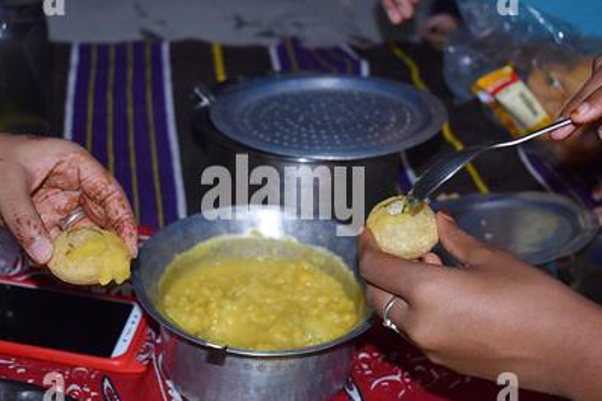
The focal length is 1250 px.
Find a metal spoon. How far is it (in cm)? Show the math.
Position in the image: (460, 162)
Opposite edges: (406, 197), (567, 118)
Span in the image = sqrt((567 - 406)**2 + (197 - 118)**2) = 179 px
Physical span ~ 13.4 cm
Distance from the camera = focal length * physical span / span in the image = 1250 * 13.4 / 179 = 93.6 cm
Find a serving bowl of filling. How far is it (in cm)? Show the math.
Position in the image: (253, 309)
Opposite edges: (141, 251), (350, 360)
Span in the image = sqrt((350 - 141)**2 + (360 - 251)**2) = 236 px
Physical span ~ 18.1 cm
Distance from the camera = focal length * physical span / span in the image = 1250 * 18.1 / 236 = 95.9 cm
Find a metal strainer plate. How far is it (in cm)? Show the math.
Position in the image: (328, 115)
Opposite edges: (211, 112), (443, 118)
Span in the image = sqrt((443 - 211)**2 + (118 - 112)**2) = 232 px
Physical span ~ 22.4 cm
Distance from the camera = focal length * physical span / span in the image = 1250 * 22.4 / 232 = 120.7 cm
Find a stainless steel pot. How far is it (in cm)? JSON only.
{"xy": [232, 365], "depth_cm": 89.4}
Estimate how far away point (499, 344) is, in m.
0.841
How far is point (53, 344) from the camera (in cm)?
96.9
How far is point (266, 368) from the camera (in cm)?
89.3
